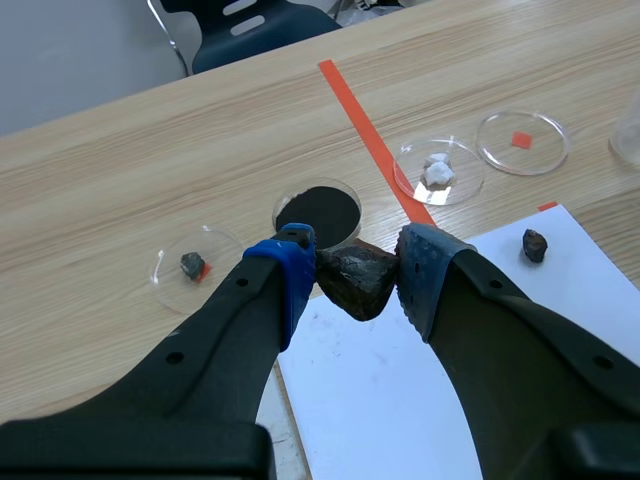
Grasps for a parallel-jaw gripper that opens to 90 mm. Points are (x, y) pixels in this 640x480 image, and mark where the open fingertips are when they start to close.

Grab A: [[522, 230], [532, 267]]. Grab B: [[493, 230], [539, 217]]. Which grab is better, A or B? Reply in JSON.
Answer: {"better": "A", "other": "misses"}

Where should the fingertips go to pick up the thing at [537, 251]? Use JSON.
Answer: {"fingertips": [[509, 250], [554, 246]]}

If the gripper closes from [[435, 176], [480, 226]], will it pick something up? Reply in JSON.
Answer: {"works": false, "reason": "finger_hits_object"}

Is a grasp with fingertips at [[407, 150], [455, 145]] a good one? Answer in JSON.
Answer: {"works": false, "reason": "misses"}

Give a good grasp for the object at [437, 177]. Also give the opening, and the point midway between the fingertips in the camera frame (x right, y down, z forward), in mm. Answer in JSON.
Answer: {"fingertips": [[407, 154], [467, 192]], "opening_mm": 77, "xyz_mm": [115, -76, 401]}

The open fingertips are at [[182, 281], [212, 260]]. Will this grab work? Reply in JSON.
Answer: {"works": true}

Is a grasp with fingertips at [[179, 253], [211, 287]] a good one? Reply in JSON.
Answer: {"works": true}

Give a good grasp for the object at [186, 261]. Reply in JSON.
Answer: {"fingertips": [[178, 283], [214, 256]]}

